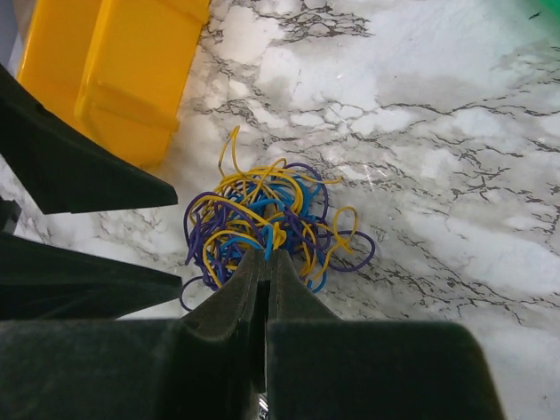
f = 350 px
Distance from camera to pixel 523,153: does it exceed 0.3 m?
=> No.
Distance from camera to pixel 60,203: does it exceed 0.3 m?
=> No.
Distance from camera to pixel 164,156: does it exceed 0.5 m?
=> No.
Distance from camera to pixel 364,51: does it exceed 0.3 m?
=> No.
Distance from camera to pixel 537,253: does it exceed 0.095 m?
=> Yes.
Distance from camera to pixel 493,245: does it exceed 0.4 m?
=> No.
